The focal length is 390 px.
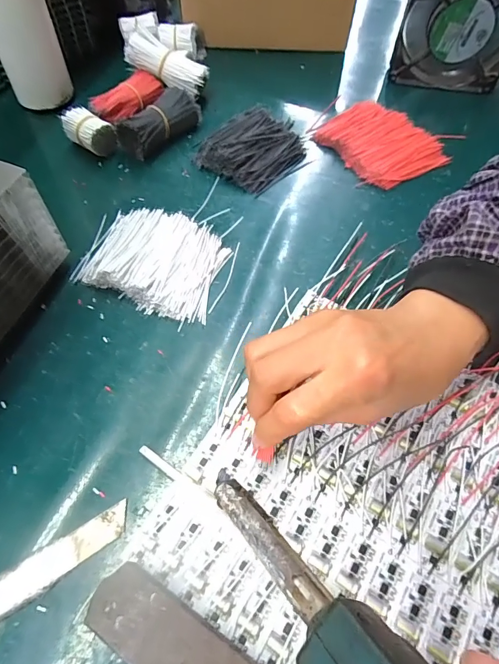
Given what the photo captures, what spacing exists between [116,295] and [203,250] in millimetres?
83

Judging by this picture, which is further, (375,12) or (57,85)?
(375,12)

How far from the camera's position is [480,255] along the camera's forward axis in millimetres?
250

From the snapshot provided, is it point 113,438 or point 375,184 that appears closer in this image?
point 113,438

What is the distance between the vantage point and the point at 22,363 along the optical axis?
288mm

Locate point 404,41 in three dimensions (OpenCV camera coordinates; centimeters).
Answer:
(17.1, -32.3, 45.0)

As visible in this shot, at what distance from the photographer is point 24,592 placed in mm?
209

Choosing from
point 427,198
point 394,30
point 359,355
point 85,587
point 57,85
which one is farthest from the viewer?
point 394,30

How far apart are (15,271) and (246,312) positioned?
179 mm

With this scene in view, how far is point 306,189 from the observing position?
398mm

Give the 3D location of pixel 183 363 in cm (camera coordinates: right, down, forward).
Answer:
(-5.0, 2.4, 29.5)

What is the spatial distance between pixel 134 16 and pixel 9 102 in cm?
19.9

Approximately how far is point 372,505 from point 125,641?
155 millimetres

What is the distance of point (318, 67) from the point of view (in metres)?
0.509

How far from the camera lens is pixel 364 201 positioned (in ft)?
1.272

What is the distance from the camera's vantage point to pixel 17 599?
0.207 m

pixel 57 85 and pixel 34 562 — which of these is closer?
pixel 34 562

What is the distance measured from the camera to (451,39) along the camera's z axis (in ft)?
1.419

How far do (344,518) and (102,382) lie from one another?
7.39 inches

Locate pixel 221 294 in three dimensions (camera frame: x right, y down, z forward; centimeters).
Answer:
(-2.4, -3.1, 32.8)

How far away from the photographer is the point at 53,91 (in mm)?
453

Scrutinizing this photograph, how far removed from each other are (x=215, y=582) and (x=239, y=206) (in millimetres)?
309

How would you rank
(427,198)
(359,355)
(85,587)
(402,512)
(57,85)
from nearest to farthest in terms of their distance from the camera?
(359,355) → (85,587) → (402,512) → (427,198) → (57,85)
